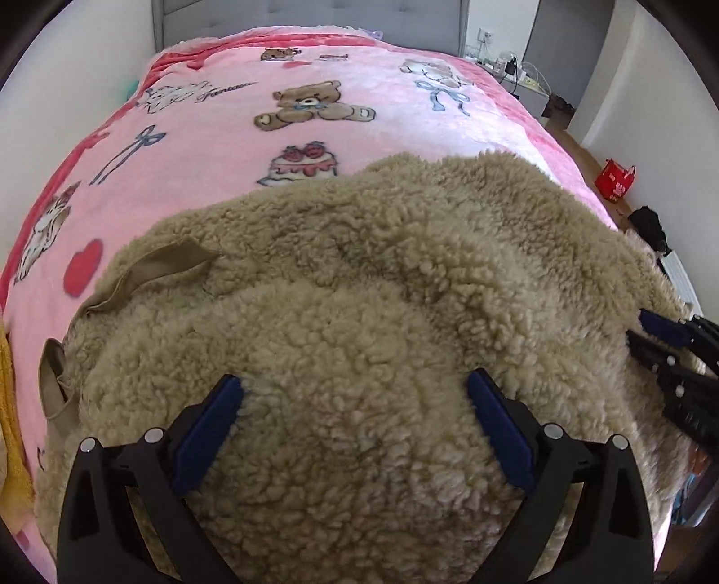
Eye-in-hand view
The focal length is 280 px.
**please estimate depth for the surface at (300, 127)**
0.321 m

**How far back from the lens is the surface at (513, 122)?**
0.433 m

**Tell me how far into the scene the surface at (522, 132) sits, measured from the camera.**
0.414 m

**What's the depth to the surface at (419, 479)?**
0.089 m

**The surface at (300, 127) is how far from the surface at (522, 132)?**
0.431 m

**Need depth of the surface at (347, 484) from the camera.**
0.094 m

